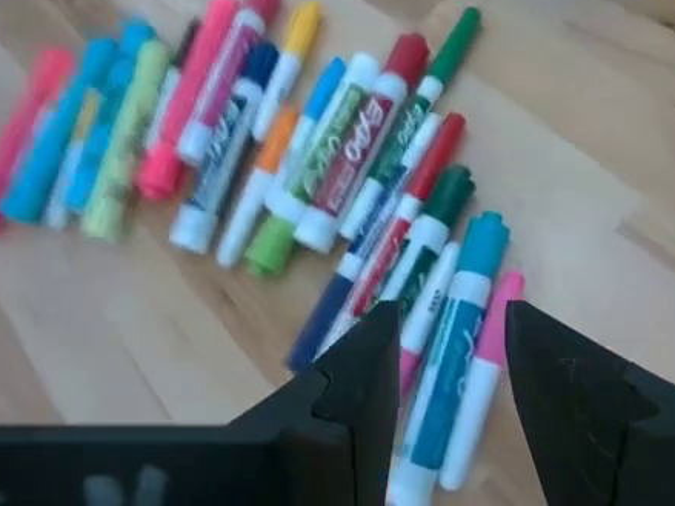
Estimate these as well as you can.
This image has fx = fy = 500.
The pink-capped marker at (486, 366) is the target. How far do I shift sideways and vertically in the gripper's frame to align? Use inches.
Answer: right: 0.8 in and down: 2.5 in
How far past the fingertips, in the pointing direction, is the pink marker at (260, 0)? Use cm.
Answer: ~21.6 cm
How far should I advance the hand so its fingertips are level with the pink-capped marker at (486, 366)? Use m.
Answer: ~0.070 m
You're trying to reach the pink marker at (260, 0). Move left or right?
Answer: left
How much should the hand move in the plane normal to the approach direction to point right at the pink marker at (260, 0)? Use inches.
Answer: left: 3.7 in and up: 3.1 in
